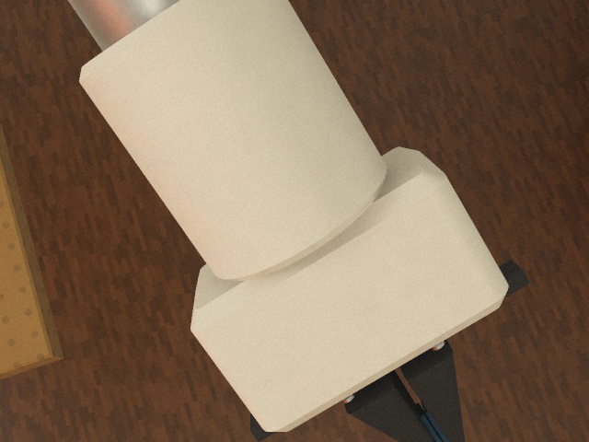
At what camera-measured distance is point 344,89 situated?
1447 millimetres

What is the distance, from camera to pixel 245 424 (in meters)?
1.31

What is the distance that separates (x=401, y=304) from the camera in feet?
0.79

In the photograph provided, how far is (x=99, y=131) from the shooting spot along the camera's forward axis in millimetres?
1430

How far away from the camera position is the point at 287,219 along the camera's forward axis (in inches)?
8.72

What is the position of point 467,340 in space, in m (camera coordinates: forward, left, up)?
(1.341, -0.298, -0.205)

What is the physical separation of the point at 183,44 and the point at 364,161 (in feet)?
0.21

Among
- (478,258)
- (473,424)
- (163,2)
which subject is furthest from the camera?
(473,424)

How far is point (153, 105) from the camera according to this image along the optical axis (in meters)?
0.21

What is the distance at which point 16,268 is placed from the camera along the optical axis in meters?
0.57

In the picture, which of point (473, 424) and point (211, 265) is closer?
point (211, 265)

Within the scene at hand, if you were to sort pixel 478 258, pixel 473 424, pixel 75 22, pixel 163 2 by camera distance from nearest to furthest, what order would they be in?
pixel 163 2, pixel 478 258, pixel 473 424, pixel 75 22

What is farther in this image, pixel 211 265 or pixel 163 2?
pixel 211 265

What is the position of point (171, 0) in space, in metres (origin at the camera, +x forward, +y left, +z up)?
(0.214, 0.034, 0.061)

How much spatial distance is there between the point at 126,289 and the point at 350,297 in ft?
3.84

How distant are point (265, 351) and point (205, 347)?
19 millimetres

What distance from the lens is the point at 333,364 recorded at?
245mm

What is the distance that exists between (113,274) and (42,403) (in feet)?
0.81

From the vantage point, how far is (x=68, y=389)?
1324mm

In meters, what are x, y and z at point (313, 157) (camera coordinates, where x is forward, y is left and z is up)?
(0.221, -0.005, 0.018)

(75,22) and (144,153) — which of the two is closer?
(144,153)

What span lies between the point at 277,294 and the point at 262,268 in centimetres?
1.2

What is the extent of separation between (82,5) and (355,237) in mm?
103
